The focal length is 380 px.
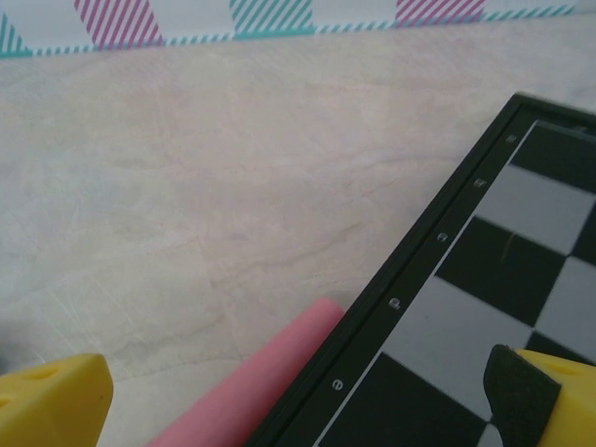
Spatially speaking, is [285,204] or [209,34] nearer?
[285,204]

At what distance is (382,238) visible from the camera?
22.2cm

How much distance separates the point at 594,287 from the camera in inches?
5.80

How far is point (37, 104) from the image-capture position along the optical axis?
1.184 feet

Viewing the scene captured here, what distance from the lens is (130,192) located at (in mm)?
270

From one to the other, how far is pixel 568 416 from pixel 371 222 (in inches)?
6.59

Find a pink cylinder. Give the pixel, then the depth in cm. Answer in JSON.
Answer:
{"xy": [241, 403], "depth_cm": 14.6}

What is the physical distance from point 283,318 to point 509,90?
24.9 centimetres

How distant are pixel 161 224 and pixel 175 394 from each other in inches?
4.33

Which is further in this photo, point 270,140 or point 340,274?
point 270,140

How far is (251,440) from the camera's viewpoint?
0.13 metres

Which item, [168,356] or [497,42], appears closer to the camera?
[168,356]

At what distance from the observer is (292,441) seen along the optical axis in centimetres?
12.7

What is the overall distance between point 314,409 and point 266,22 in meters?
0.40

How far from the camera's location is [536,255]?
160 millimetres

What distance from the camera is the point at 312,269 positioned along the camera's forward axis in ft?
0.70

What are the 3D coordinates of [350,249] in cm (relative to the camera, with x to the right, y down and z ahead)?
(3.0, 1.5, 22.0)

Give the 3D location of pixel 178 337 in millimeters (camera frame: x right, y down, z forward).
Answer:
(-62, 59, 197)
